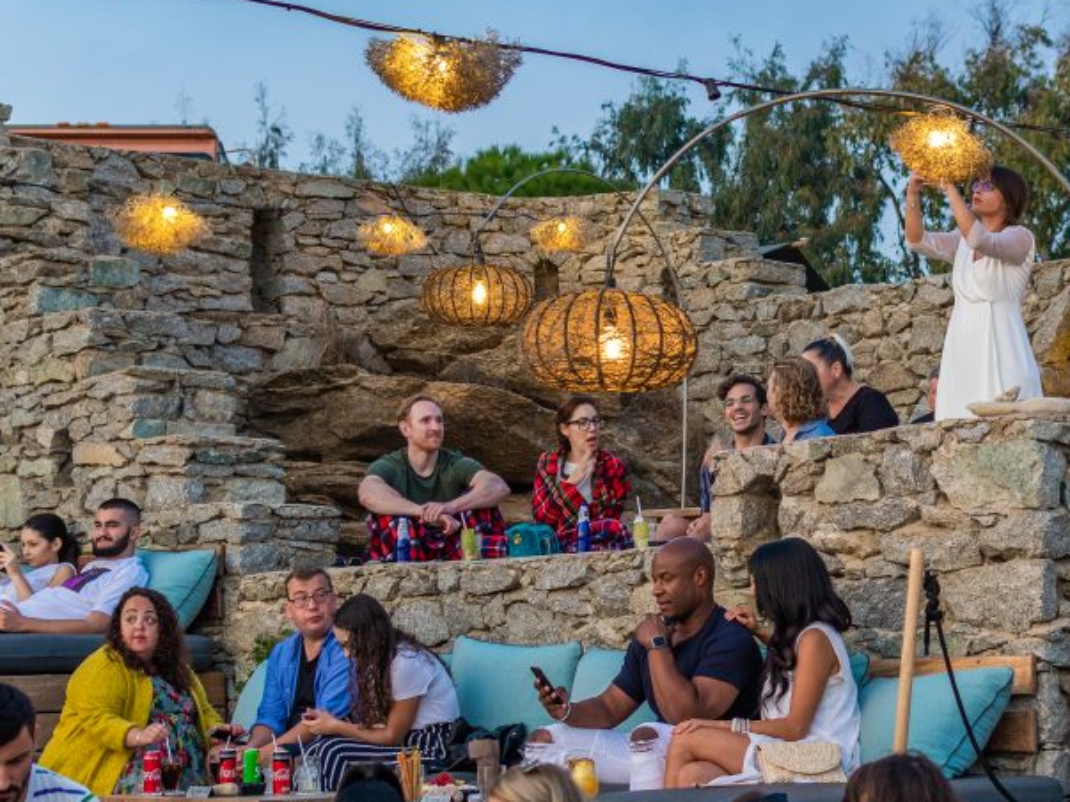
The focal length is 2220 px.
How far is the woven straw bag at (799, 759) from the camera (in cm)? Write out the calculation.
Edges: (752, 763), (841, 761)
Actual span ≈ 25.7 cm
Apparent span = √((841 - 752)² + (763 - 761)²) = 89 px
Depth = focal length × actual span / apparent span = 2220 × 25.7 / 89 = 641.1 cm
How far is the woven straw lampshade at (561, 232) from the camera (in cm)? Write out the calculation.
Edges: (529, 234), (584, 234)
Actual span ≈ 33.8 cm
Apparent span = 584 - 529 = 55 px
Depth = focal length × actual span / apparent span = 2220 × 33.8 / 55 = 1364.3 cm
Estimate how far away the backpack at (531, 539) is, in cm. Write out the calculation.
Edges: (507, 547), (561, 544)
Actual span ≈ 22.5 cm
Apparent span = √((561 - 507)² + (547 - 544)²) = 54 px
Depth = focal length × actual span / apparent span = 2220 × 22.5 / 54 = 925.0 cm
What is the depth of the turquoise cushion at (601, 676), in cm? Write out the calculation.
Edges: (590, 647), (626, 729)
Actual span ≈ 31.4 cm
Apparent span = √((626 - 590)² + (729 - 647)²) = 90 px
Depth = focal length × actual span / apparent span = 2220 × 31.4 / 90 = 774.5 cm
